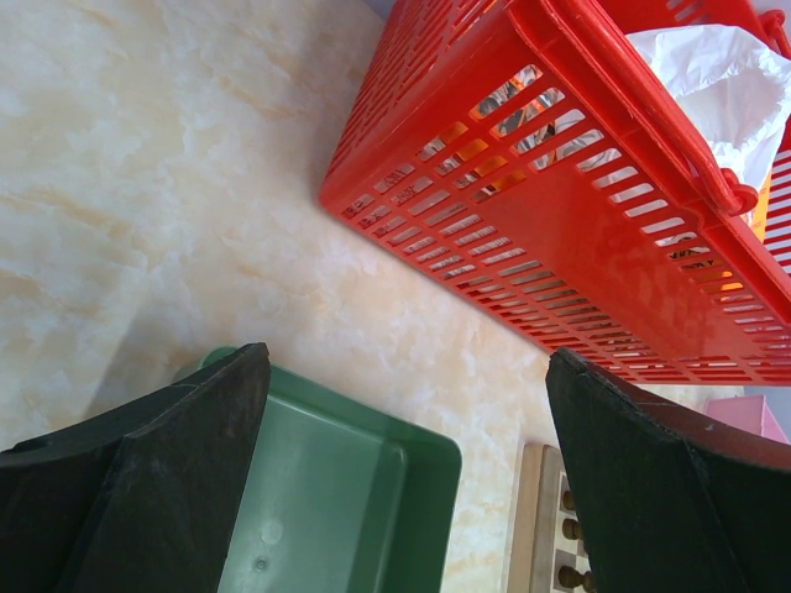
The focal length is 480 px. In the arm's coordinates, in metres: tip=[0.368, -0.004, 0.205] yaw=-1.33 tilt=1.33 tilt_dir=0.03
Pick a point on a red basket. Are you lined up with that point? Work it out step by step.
Red basket: at (523, 229)
Where the gripper would land, going straight down: (211, 421)
Offset right in the image ≈ 0.139 m
Offset up in the image ≈ 0.119 m
Image right, in the arm's axes = (cos(yaw), sin(yaw)) = (cos(-1.33), sin(-1.33)) = (0.238, -0.971)
Image up, in the arm's axes = (-sin(yaw), cos(yaw)) = (0.971, 0.238)
Move = offset right × image right + offset up × image up = 0.139 × (0.238, -0.971) + 0.119 × (0.971, 0.238) = (0.149, -0.107) m
Target = tip + move = (0.368, -0.004) + (0.149, -0.107) = (0.517, -0.111) m
Distance to move = √(0.149² + (-0.107)²) = 0.183 m
Lined up (within 0.02 m)? 0.183 ≥ 0.02, so no
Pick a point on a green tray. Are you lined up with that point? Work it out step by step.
Green tray: at (347, 507)
Where the gripper would land, going straight down: (211, 421)
Offset right in the image ≈ 0.099 m
Offset up in the image ≈ -0.049 m
Image right, in the arm's axes = (cos(yaw), sin(yaw)) = (cos(-1.33), sin(-1.33)) = (0.238, -0.971)
Image up, in the arm's axes = (-sin(yaw), cos(yaw)) = (0.971, 0.238)
Move = offset right × image right + offset up × image up = 0.099 × (0.238, -0.971) + (-0.049) × (0.971, 0.238) = (-0.024, -0.108) m
Target = tip + move = (0.368, -0.004) + (-0.024, -0.108) = (0.344, -0.112) m
Distance to move = √((-0.024)² + (-0.108)²) = 0.111 m
Lined up (within 0.02 m)? 0.111 ≥ 0.02, so no
